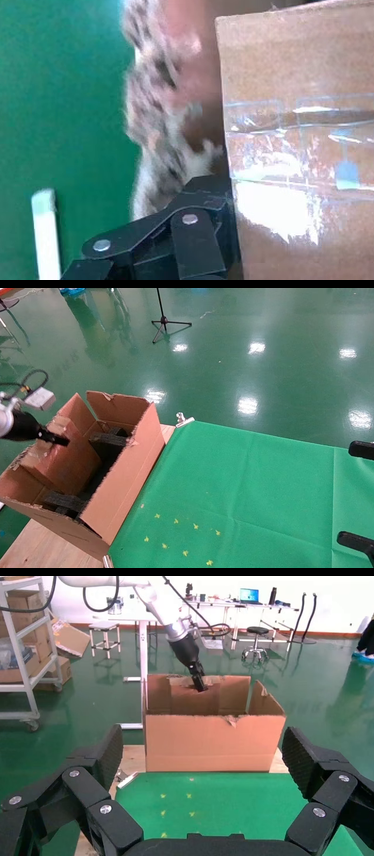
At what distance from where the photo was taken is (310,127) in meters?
0.129

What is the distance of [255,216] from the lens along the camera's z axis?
13.5 centimetres

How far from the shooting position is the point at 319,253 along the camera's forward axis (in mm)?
129

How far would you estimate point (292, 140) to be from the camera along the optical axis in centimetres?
13.1

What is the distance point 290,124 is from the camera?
5.16 inches

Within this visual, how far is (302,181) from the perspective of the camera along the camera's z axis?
0.426 feet

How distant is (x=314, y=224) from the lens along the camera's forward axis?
129mm

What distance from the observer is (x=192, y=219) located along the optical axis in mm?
124

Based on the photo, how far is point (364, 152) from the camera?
12.4 centimetres
